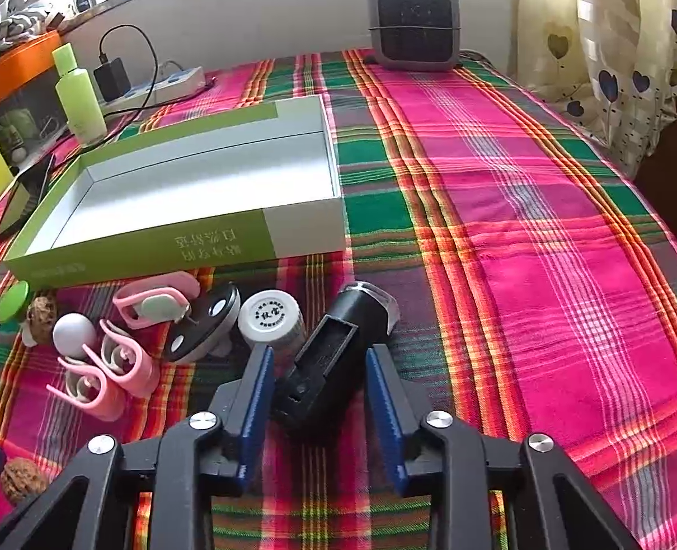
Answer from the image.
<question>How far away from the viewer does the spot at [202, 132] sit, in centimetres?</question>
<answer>I'd estimate 25.9 cm.</answer>
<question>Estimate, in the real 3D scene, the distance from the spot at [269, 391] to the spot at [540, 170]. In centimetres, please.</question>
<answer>24.3 cm</answer>
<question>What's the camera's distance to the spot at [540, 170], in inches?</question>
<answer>8.8 in.</answer>
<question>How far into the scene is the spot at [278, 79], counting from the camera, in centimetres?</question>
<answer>Its depth is about 40.7 cm.</answer>
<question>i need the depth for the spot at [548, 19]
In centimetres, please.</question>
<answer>It's 41.0 cm away.</answer>
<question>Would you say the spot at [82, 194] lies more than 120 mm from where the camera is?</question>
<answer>Yes.</answer>
